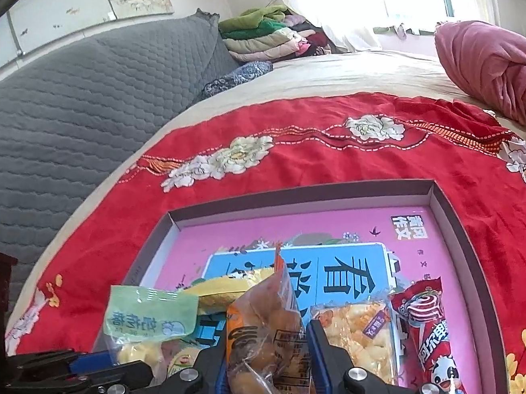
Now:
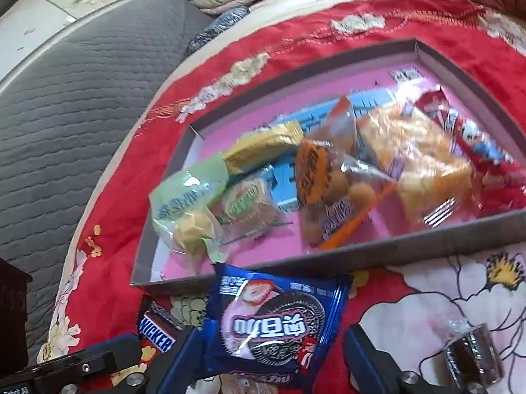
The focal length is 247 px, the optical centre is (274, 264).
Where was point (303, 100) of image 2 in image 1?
[291, 229]
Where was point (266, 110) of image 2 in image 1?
[252, 224]
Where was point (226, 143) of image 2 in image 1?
[199, 252]
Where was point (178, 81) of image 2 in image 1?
[180, 130]
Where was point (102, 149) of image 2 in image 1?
[89, 176]
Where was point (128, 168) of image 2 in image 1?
[104, 218]
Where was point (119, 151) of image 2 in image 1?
[104, 186]
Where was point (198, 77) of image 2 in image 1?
[198, 136]
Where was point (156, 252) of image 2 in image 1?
hidden
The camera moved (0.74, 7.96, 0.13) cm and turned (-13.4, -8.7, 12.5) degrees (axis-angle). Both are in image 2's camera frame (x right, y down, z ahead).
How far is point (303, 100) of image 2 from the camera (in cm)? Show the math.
Same point in image 1: (291, 229)
Lens distortion: too large to triangulate
Estimated depth ≈ 21.7 cm
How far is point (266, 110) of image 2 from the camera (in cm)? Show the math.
Same point in image 1: (252, 224)
Lens distortion: too large to triangulate
Estimated depth ≈ 24.2 cm
